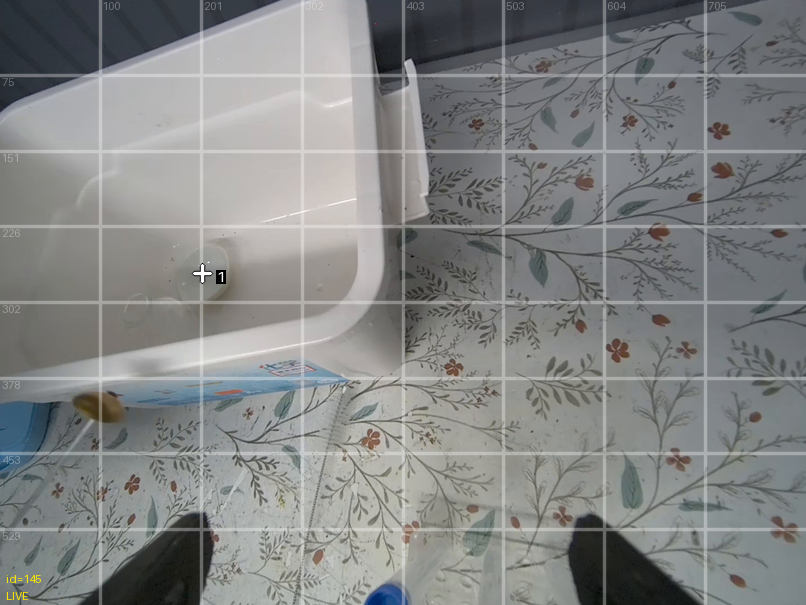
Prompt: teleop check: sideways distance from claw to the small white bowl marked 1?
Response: 0.201 m left or so.

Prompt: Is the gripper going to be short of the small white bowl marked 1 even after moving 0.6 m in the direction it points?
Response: Nope

